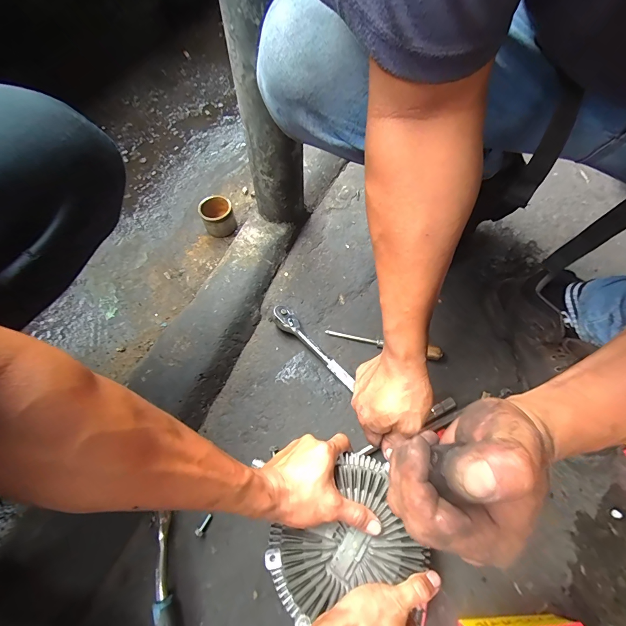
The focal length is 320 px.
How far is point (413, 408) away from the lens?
1.103ft

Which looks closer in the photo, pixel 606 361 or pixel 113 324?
pixel 606 361

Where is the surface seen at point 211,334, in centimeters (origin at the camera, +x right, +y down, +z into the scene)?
(-16.2, 3.4, 51.7)

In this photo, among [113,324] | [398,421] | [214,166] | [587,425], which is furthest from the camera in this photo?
[214,166]

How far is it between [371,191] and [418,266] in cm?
7.8

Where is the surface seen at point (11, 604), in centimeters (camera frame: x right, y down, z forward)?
(-33.1, 32.0, 35.6)

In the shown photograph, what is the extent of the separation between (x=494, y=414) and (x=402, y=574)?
0.27 m

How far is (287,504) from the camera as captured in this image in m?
0.33

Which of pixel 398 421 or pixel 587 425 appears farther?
pixel 398 421

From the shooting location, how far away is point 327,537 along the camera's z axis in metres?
0.35

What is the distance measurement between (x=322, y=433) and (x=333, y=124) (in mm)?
407

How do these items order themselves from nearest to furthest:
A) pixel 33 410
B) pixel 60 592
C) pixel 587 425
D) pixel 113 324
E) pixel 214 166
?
1. pixel 33 410
2. pixel 587 425
3. pixel 60 592
4. pixel 113 324
5. pixel 214 166

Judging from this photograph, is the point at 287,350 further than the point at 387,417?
Yes

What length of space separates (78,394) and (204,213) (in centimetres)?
48.4

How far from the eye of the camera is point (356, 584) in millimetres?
340

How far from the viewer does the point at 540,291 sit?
0.47 m

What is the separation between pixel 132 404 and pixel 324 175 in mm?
597

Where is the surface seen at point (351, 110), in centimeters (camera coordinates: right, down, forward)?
(3.6, -18.8, 30.1)

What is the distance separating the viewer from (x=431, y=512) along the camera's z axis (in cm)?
17.1

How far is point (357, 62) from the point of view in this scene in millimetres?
275

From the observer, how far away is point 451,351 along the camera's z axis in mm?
559

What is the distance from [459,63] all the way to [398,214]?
10.5 cm

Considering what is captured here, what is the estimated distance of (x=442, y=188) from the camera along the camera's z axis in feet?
0.83
